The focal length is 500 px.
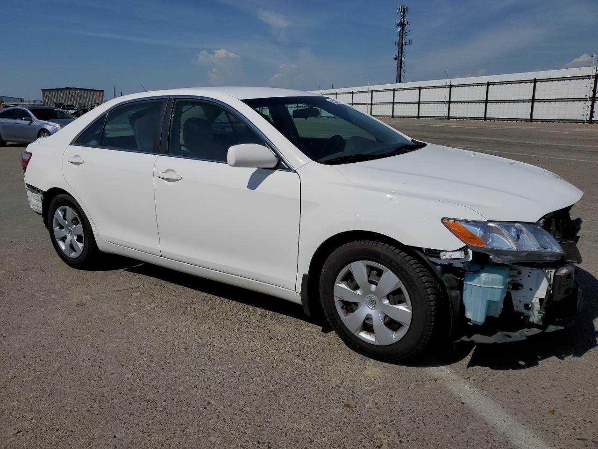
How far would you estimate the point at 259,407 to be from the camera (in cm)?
263

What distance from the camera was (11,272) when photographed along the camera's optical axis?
477 cm

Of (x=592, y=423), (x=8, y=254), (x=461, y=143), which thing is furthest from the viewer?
(x=461, y=143)

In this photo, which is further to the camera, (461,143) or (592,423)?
(461,143)

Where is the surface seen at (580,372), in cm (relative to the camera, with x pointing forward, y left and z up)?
(287, -162, -85)

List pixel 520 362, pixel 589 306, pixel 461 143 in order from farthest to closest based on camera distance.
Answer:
pixel 461 143
pixel 589 306
pixel 520 362

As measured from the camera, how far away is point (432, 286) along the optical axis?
275 cm

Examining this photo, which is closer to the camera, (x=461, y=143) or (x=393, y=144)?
(x=393, y=144)

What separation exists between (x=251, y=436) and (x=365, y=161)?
185 cm

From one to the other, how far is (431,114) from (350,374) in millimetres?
35480

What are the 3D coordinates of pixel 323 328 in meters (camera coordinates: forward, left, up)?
(3.57, -0.18, -0.74)

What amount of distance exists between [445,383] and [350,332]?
0.62 meters

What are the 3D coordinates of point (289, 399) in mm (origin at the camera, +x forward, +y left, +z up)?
(2703, 49, -945)

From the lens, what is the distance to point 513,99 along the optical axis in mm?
29609

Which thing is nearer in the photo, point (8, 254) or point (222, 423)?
point (222, 423)

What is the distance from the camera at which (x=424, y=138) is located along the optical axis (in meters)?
18.9

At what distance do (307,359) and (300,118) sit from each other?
1.92 meters

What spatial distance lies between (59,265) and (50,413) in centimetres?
264

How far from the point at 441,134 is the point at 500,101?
1258cm

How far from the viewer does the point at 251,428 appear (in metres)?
2.47

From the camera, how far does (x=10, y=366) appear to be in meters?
3.07

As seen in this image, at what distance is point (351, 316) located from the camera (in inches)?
120

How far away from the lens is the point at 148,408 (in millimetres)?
2641
